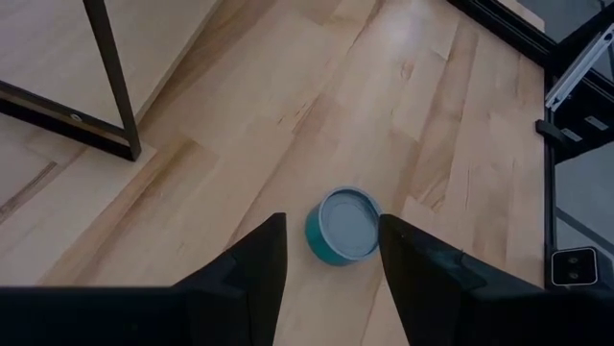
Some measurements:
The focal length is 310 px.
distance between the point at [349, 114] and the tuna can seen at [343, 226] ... 149 millimeters.
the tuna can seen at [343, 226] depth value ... 274 millimeters.
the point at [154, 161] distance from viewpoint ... 264 millimeters.
